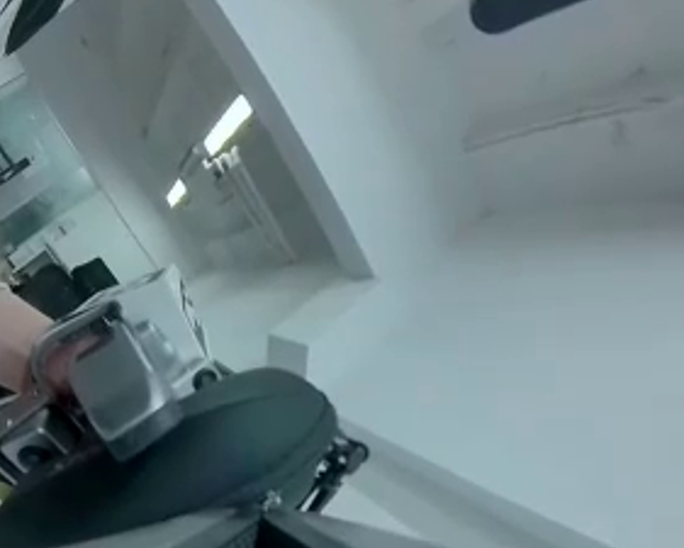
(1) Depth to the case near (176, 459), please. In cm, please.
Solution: Around 9.5 cm.
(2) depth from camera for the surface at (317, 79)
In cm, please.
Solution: Around 181.6 cm.
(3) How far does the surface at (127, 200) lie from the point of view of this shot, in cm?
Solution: Around 533.1 cm.
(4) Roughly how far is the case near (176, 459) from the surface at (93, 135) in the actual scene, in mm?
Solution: Around 6498 mm.
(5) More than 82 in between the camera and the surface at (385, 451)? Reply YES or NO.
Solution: NO.
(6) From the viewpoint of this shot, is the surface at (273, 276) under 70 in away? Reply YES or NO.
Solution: NO.
